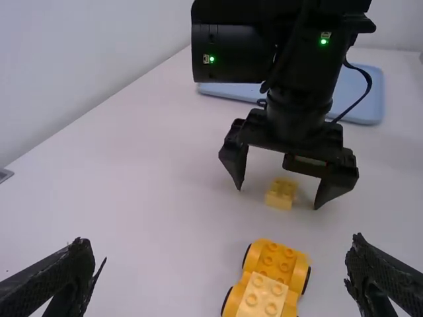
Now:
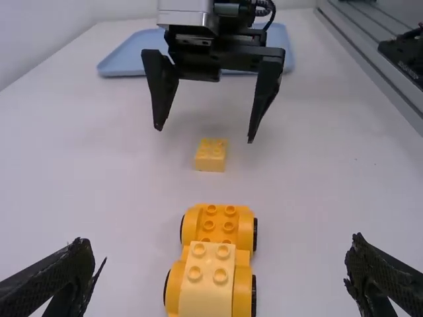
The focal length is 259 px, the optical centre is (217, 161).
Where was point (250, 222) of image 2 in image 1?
[305, 270]
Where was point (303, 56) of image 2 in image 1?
[393, 109]
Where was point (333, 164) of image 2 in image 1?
[398, 234]
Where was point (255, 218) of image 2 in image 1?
[309, 267]
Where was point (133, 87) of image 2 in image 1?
[223, 109]
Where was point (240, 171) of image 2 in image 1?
[304, 216]
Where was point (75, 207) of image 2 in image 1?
[163, 208]
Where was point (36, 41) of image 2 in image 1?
[153, 52]
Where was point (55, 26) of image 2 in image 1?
[169, 40]
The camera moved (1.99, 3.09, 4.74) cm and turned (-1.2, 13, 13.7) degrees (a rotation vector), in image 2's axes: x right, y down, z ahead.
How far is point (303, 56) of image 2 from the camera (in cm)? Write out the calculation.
In image 1: (393, 109)
Lens distortion: small
With the camera's turn undone = (393, 109) rotated by (1.2, -13, -13.7) degrees = (303, 80)
Parallax in y = 80 - 56 = 24 px
Pixels from centre = 80 - 161 = -81 px
Depth = (focal length * move down - pixels from centre * move ahead) / parallax = (259 * 3.09 - (-81) * 4.74) / 24 = (800.31 - (-383.94)) / 24 = 1184.25 / 24 = 49.3 cm
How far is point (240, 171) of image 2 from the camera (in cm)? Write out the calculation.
In image 1: (304, 216)
Lens distortion: small
With the camera's turn undone = (304, 216) rotated by (1.2, -13, -13.7) degrees = (252, 194)
Parallax in y = 194 - 171 = 23 px
Pixels from centre = 194 - 161 = 33 px
Depth = (focal length * move down - pixels from centre * move ahead) / parallax = (259 * 3.09 - 33 * 4.74) / 23 = (800.31 - 156.42) / 23 = 643.89 / 23 = 28.0 cm
